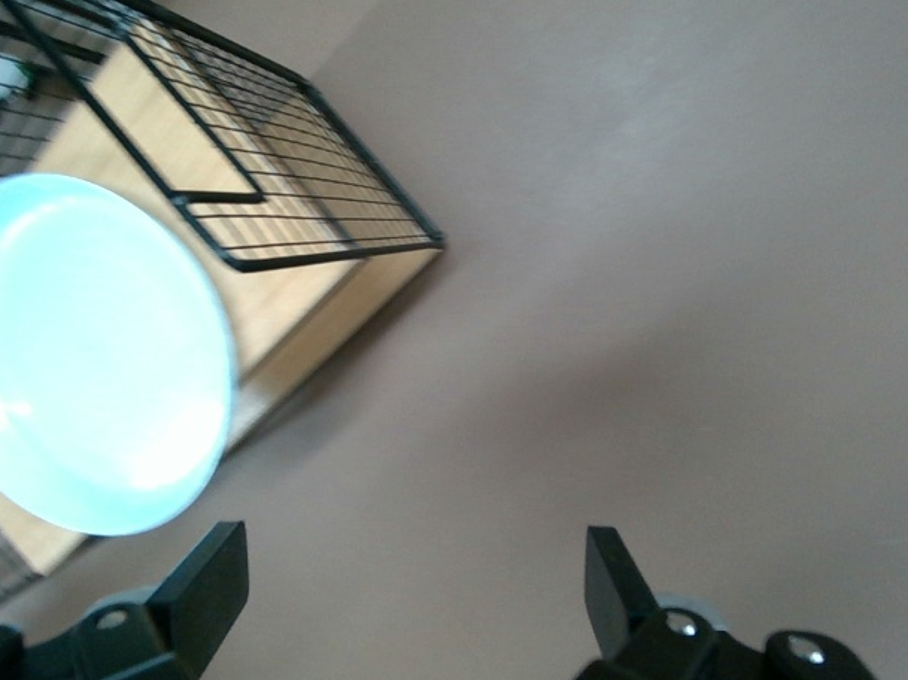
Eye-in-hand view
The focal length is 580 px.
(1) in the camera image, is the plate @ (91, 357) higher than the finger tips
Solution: Yes.
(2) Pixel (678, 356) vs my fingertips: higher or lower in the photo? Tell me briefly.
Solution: Pixel (678, 356) is higher in the photo.
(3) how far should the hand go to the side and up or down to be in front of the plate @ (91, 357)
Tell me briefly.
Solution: Roughly 18 centimetres left and 3 centimetres up.
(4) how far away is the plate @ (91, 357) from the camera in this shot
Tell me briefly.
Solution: Roughly 30 centimetres.
